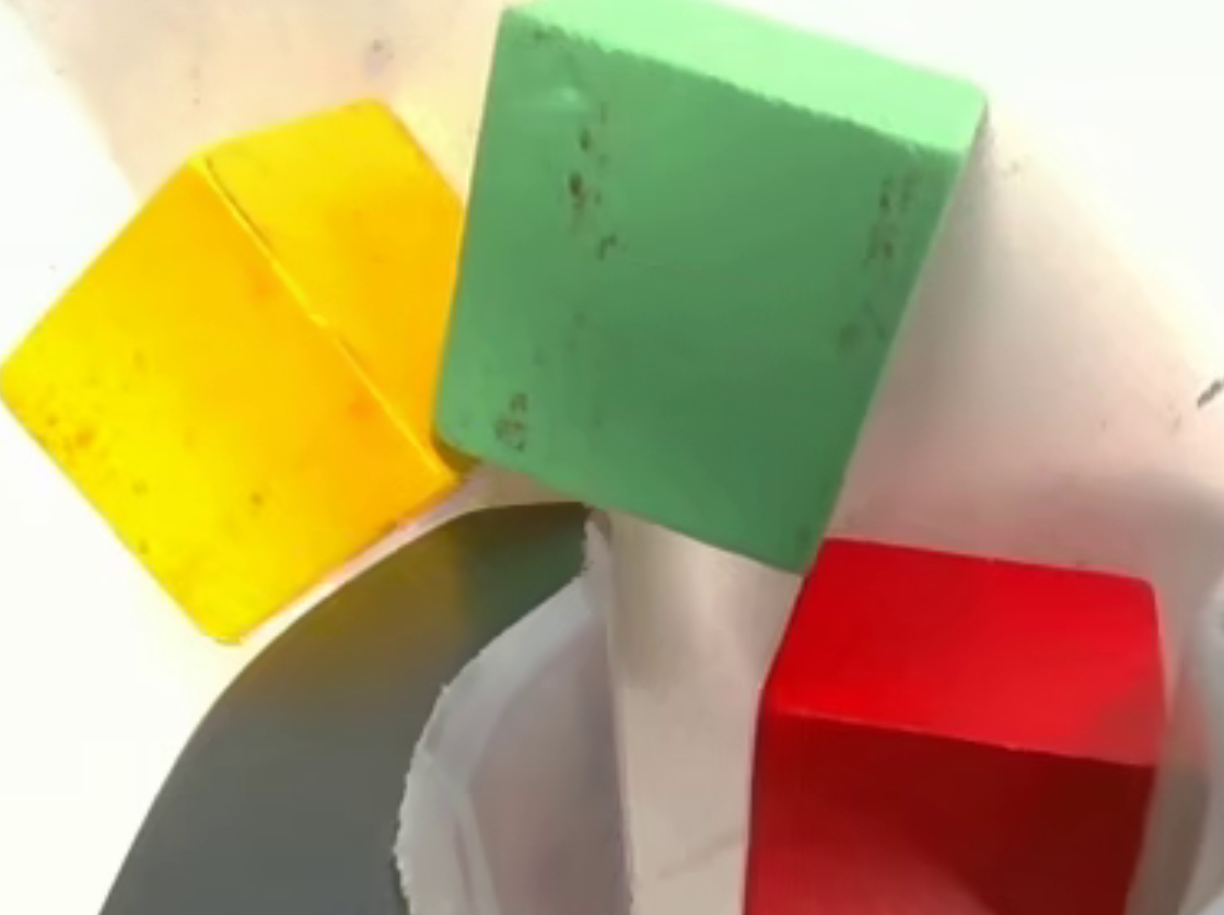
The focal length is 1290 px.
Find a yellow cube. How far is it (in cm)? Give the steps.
Position in the image: (231, 355)
Edges: (149, 201), (415, 509)
Apparent span = sqrt((415 - 149)^2 + (509 - 201)^2) = 407 px
Real span ≈ 3.9 cm
Distance = focal length * real span / apparent span = 1290 * 3.9 / 407 = 12.4 cm
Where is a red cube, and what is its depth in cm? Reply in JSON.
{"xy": [953, 772], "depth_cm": 12.0}
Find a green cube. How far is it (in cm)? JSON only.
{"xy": [690, 257], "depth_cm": 11.0}
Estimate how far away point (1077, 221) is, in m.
0.135
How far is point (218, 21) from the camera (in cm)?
15.2
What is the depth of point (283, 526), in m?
0.135
